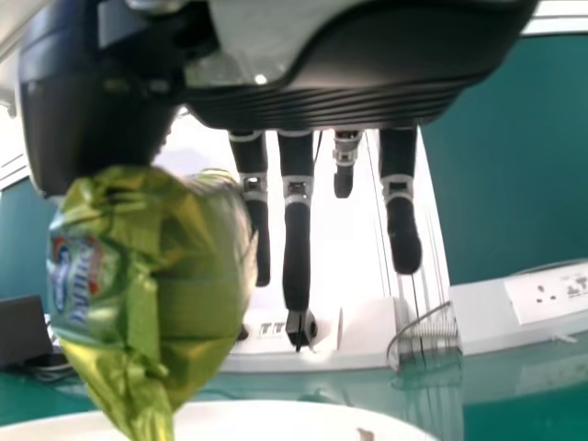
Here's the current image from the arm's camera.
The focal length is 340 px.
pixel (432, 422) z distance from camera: 27.4 centimeters.
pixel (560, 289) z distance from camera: 43.3 centimeters.
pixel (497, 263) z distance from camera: 52.7 centimeters.
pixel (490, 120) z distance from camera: 56.8 centimeters.
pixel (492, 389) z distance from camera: 31.3 centimeters.
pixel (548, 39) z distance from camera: 54.4 centimeters.
